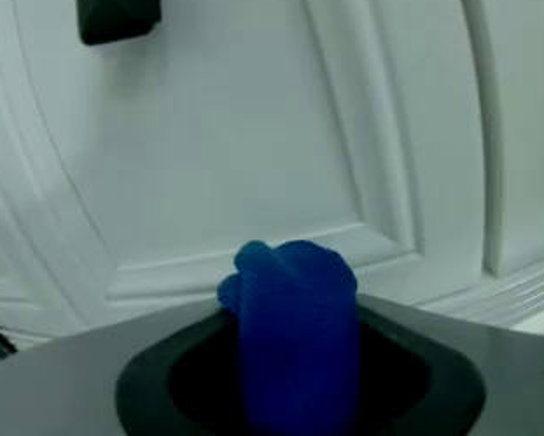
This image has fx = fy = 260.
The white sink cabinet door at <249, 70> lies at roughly 8 centimetres from the camera.
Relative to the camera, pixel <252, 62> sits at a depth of 8 centimetres.
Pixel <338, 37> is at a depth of 7 centimetres.
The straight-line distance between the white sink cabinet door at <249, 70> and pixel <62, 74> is 8 centimetres.
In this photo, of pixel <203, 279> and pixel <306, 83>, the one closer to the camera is pixel <306, 83>.
